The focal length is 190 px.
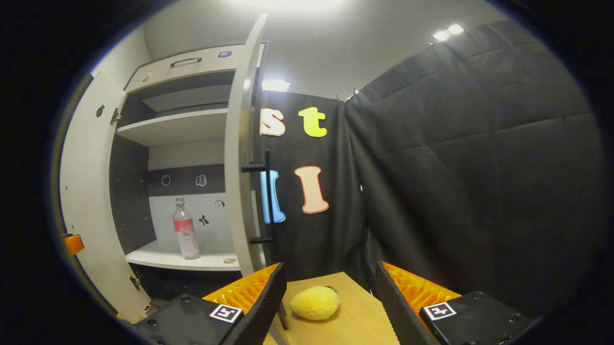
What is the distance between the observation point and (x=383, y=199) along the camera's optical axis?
3.132ft

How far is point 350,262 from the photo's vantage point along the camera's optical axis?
1023 mm

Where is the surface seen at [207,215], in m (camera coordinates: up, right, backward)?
(-0.199, -0.444, -0.712)

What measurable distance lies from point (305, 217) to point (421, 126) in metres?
0.824

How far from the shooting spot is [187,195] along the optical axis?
69.4 centimetres

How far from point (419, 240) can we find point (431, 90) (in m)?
0.828

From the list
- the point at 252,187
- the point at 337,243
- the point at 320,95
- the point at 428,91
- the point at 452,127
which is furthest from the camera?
the point at 320,95

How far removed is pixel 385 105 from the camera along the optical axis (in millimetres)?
960

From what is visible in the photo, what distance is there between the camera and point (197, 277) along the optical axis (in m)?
0.605

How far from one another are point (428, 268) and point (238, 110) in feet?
3.117

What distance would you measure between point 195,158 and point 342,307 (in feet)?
2.994

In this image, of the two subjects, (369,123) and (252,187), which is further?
(369,123)

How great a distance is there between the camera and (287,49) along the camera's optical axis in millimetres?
1732

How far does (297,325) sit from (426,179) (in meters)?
0.857

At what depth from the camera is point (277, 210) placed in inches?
35.53

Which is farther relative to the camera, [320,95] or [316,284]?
[320,95]

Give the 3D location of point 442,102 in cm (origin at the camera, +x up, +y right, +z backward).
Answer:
(37.0, 57.7, -59.6)

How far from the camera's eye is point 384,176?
0.969 meters

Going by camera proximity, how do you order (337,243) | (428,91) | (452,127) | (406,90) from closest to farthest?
1. (452,127)
2. (428,91)
3. (406,90)
4. (337,243)

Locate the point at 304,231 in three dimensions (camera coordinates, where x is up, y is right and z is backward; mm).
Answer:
(-376, -17, -989)

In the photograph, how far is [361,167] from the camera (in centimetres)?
116.9

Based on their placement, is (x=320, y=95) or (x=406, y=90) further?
(x=320, y=95)

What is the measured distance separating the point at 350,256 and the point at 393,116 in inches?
39.32
